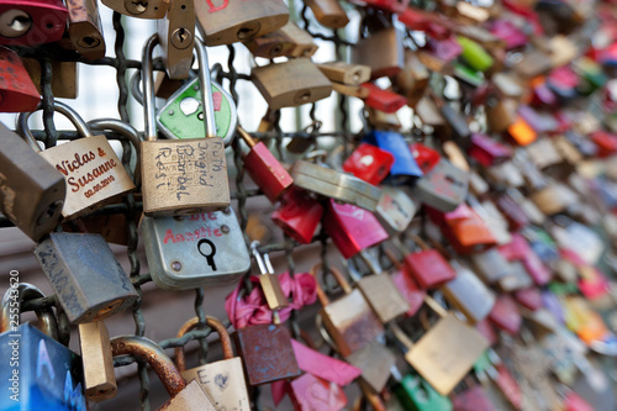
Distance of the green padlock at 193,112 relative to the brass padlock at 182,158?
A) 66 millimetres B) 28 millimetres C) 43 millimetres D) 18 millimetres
C) 43 millimetres
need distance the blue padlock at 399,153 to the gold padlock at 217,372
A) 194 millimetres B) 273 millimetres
A) 194 millimetres
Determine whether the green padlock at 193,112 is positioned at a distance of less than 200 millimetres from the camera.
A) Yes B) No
B) No
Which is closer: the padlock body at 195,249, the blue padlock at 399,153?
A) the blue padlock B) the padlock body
B) the padlock body
